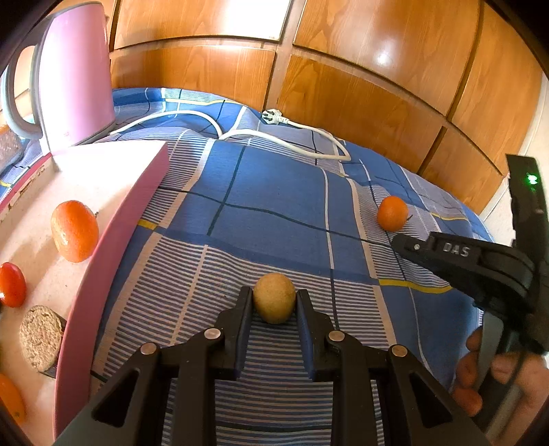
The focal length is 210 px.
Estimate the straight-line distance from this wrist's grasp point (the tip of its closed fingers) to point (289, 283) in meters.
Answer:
0.019

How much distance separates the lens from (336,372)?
0.062 metres

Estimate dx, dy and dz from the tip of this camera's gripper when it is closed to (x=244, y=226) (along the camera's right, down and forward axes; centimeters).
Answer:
(-2.2, -4.4, 3.3)

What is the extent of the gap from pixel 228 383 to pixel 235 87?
1.404 ft

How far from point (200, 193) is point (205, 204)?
0.053 feet

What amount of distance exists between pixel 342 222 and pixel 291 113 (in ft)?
0.906

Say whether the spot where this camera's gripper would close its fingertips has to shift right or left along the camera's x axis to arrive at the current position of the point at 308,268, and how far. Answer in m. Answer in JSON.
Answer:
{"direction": "right", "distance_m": 0.027}

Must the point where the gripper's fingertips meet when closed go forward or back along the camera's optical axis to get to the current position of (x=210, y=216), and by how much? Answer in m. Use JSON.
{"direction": "forward", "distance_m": 0.032}

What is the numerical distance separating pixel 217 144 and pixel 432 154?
483mm

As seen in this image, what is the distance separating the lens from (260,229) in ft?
0.546

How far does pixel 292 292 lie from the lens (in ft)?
0.376

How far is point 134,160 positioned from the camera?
6.37 inches

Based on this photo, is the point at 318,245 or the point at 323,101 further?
the point at 323,101

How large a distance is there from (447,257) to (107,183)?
27.1 centimetres

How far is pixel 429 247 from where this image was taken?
0.102m

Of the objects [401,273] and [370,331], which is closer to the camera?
[370,331]

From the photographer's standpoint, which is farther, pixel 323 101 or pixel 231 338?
pixel 323 101

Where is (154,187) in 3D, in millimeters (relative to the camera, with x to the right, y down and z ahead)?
(-101, -44, 157)

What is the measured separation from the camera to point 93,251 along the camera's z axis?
0.098m

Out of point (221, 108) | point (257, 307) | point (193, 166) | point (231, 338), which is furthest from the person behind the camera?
point (221, 108)

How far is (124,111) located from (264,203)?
0.375 meters

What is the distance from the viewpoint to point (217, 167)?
20.2 centimetres

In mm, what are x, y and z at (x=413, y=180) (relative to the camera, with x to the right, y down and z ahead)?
(289, -119, 348)

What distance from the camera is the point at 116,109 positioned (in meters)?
0.282

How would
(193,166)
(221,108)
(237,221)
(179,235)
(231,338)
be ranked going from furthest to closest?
(221,108) > (193,166) > (237,221) > (179,235) > (231,338)

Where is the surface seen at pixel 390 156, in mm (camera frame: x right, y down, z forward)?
(266, -185, 396)

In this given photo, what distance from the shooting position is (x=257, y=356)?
0.100 meters
